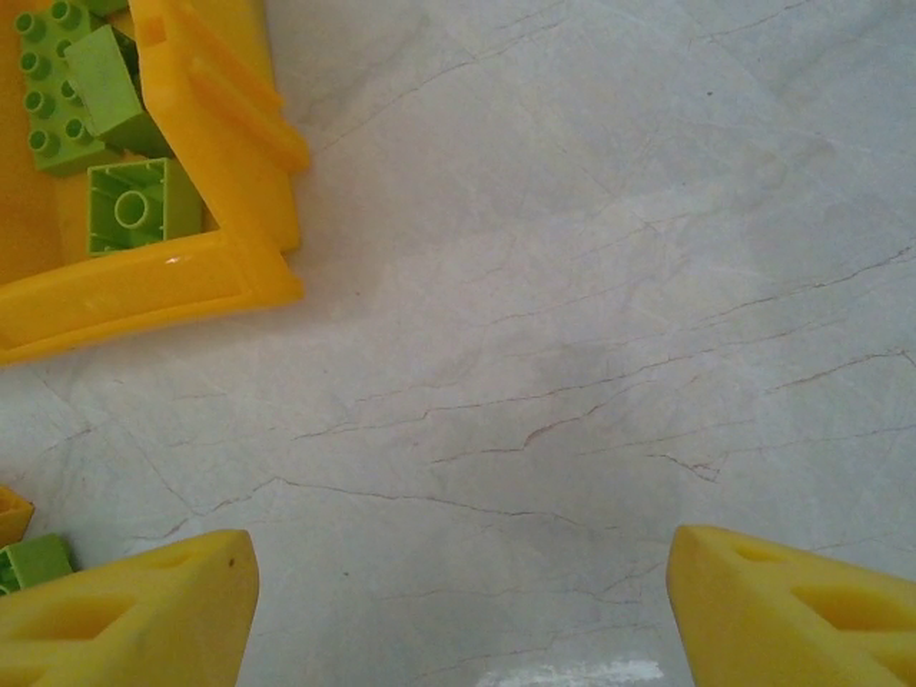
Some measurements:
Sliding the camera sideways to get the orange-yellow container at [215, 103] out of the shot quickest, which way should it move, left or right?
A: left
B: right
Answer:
B
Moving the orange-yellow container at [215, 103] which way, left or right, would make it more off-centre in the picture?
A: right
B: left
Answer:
B
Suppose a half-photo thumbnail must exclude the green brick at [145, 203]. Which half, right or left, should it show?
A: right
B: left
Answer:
A
